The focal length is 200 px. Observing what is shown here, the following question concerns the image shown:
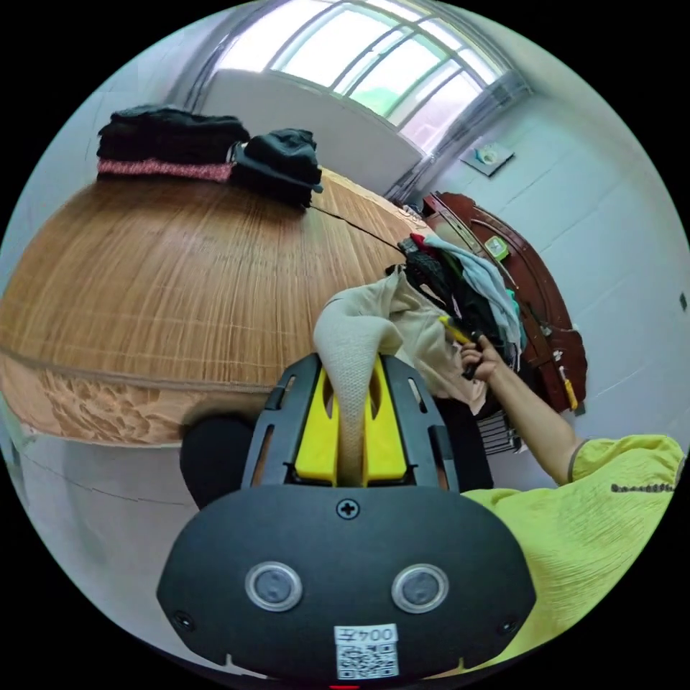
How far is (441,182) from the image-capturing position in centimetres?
205.1

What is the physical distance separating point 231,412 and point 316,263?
1.547 feet

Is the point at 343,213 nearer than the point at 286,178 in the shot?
No

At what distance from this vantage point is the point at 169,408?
23.9cm

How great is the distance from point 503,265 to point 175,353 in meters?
2.211

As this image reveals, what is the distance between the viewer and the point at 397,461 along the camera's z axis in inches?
2.54

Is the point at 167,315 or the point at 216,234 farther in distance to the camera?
the point at 216,234

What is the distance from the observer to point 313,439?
0.235 feet

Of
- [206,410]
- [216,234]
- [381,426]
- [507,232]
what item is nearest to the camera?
[381,426]

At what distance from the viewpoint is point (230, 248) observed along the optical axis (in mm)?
425

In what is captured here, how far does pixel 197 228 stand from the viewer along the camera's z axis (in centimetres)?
39.3

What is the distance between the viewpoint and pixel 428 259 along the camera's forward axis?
937mm

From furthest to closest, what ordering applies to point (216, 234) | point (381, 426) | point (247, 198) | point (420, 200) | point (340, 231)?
point (420, 200) > point (340, 231) > point (247, 198) > point (216, 234) > point (381, 426)

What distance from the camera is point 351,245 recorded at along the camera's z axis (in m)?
0.759

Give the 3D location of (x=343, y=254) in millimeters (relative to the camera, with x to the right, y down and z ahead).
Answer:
(-8, -350, 688)

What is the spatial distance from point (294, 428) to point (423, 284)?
96.3 cm

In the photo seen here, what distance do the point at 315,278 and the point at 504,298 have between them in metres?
0.902

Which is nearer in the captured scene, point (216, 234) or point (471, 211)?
point (216, 234)

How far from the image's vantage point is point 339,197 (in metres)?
1.019

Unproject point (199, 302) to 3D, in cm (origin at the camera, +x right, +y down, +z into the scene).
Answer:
(-28.4, -9.5, 32.6)

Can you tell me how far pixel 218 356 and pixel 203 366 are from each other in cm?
3.1

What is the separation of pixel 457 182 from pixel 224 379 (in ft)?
10.562

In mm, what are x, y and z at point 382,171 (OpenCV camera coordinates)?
(466, -2342, 1998)
